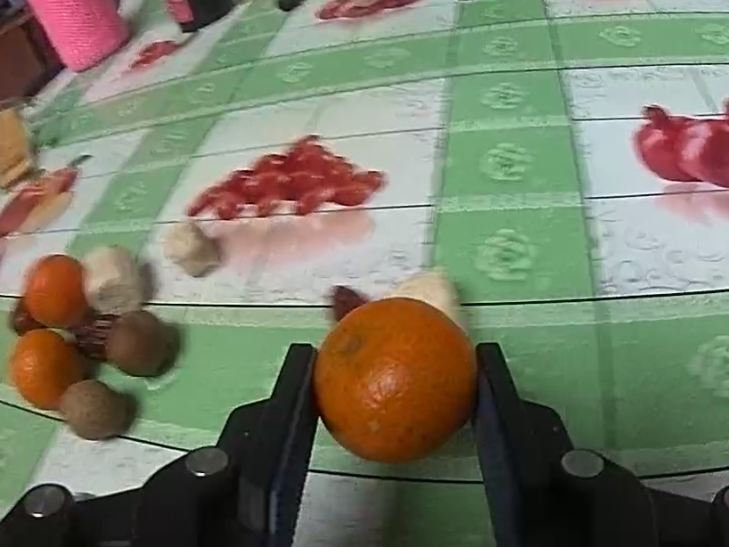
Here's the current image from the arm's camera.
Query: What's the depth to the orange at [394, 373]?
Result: 98mm
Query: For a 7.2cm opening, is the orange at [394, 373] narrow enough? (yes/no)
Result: yes
